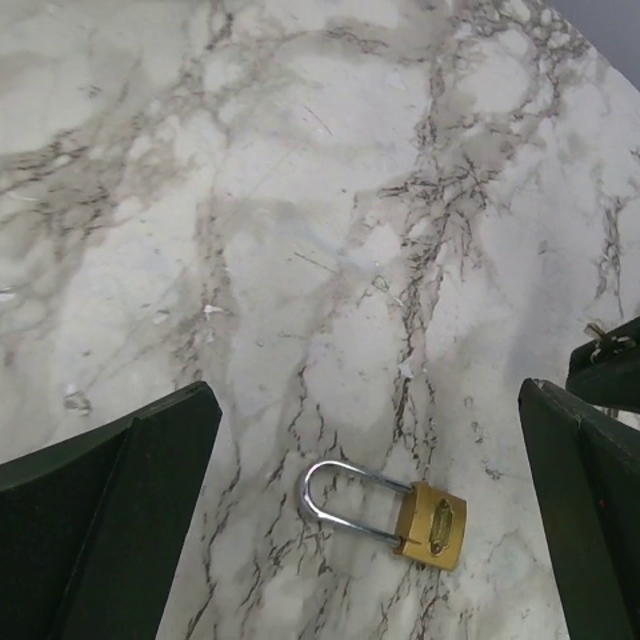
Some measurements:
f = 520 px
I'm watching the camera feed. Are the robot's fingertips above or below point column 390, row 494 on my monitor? In the image, the robot's fingertips are above point column 390, row 494.
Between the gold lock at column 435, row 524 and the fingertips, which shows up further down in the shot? The gold lock at column 435, row 524 is further down in the shot.
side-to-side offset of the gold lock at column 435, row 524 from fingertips I'd say 2.4 cm right.
